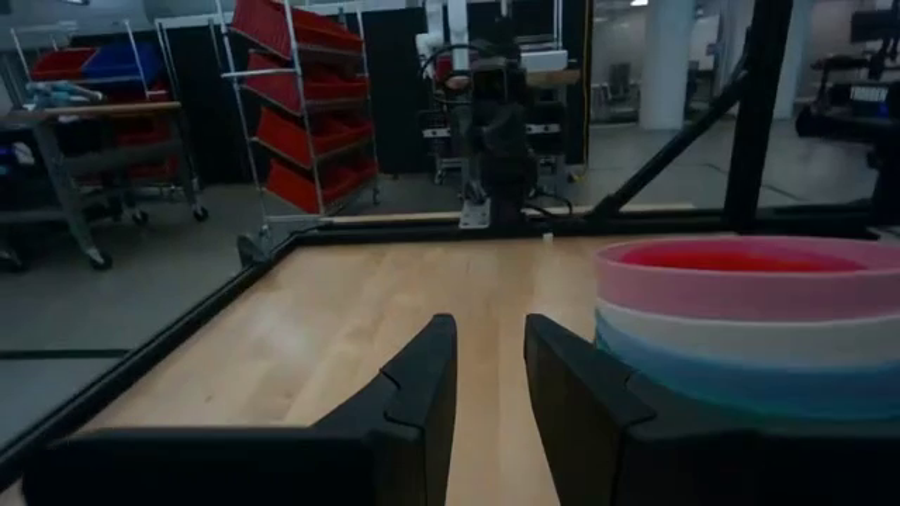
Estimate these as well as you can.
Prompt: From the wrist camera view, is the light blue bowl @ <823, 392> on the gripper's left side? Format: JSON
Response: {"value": false}

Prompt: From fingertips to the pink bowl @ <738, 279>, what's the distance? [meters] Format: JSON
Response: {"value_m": 0.129}

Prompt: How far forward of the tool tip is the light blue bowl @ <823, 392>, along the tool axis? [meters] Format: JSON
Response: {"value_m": 0.057}

